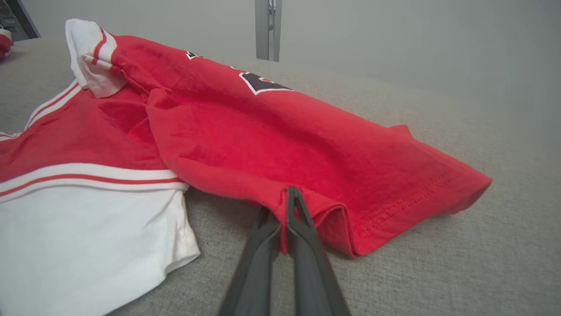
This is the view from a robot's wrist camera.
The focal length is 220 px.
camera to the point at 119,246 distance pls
119 millimetres
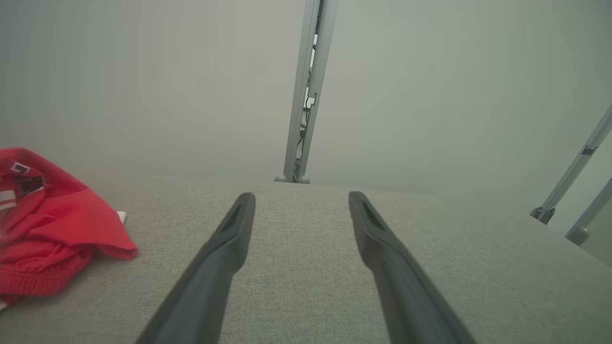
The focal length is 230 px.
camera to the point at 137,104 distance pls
591 millimetres
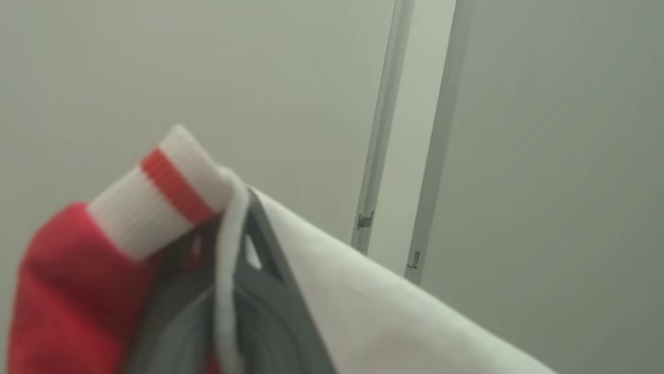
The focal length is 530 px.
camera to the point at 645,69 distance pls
788 millimetres
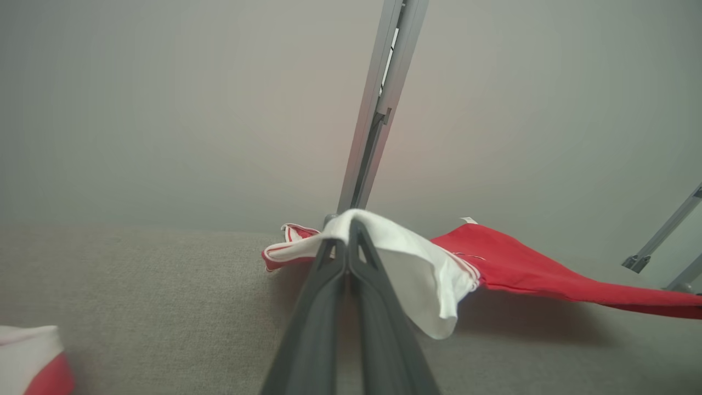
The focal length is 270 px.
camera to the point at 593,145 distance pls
646 millimetres
